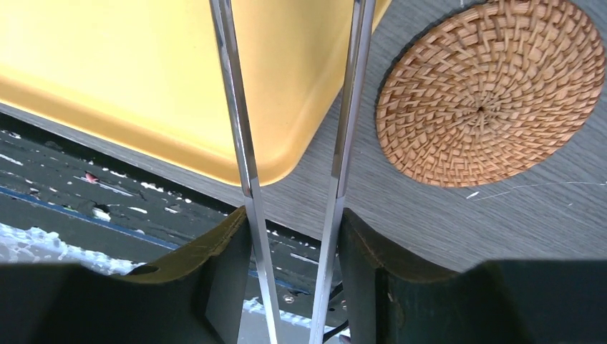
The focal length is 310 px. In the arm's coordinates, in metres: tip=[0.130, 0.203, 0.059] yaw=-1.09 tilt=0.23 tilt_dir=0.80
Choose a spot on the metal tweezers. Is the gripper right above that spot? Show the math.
Metal tweezers: at (243, 157)
Going straight down, the gripper lands at: (299, 165)
Error right in the image ≈ -0.019 m
Error up in the image ≈ 0.038 m
Image right, in the arm's axes = (cos(yaw), sin(yaw)) = (cos(-1.09), sin(-1.09)) = (0.462, -0.887)
Image up, in the arm's axes = (-sin(yaw), cos(yaw)) = (0.887, 0.462)
Move = error right × image right + error up × image up = -0.019 × (0.462, -0.887) + 0.038 × (0.887, 0.462) = (0.025, 0.034) m
Goal = tip + move = (0.130, 0.203) + (0.025, 0.034) = (0.155, 0.237) m
Distance to move = √(0.025² + 0.034²) = 0.042 m
Lined up (within 0.02 m)? 0.042 ≥ 0.02, so no
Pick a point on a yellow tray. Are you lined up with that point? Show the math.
Yellow tray: at (110, 71)
Going straight down, the gripper lands at: (299, 165)
Error right in the image ≈ -0.100 m
Error up in the image ≈ 0.051 m
Image right, in the arm's axes = (cos(yaw), sin(yaw)) = (cos(-1.09), sin(-1.09)) = (0.462, -0.887)
Image up, in the arm's axes = (-sin(yaw), cos(yaw)) = (0.887, 0.462)
Move = error right × image right + error up × image up = -0.100 × (0.462, -0.887) + 0.051 × (0.887, 0.462) = (-0.001, 0.112) m
Goal = tip + move = (0.130, 0.203) + (-0.001, 0.112) = (0.129, 0.315) m
Distance to move = √((-0.001)² + 0.112²) = 0.112 m
Lined up (within 0.02 m)? 0.112 ≥ 0.02, so no
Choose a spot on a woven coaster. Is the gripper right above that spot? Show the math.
Woven coaster: at (494, 85)
Going straight down, the gripper lands at: (299, 165)
Error right in the image ≈ 0.096 m
Error up in the image ≈ 0.049 m
Image right, in the arm's axes = (cos(yaw), sin(yaw)) = (cos(-1.09), sin(-1.09)) = (0.462, -0.887)
Image up, in the arm's axes = (-sin(yaw), cos(yaw)) = (0.887, 0.462)
Move = error right × image right + error up × image up = 0.096 × (0.462, -0.887) + 0.049 × (0.887, 0.462) = (0.088, -0.063) m
Goal = tip + move = (0.130, 0.203) + (0.088, -0.063) = (0.218, 0.140) m
Distance to move = √(0.088² + (-0.063)²) = 0.108 m
Lined up (within 0.02 m)? 0.108 ≥ 0.02, so no
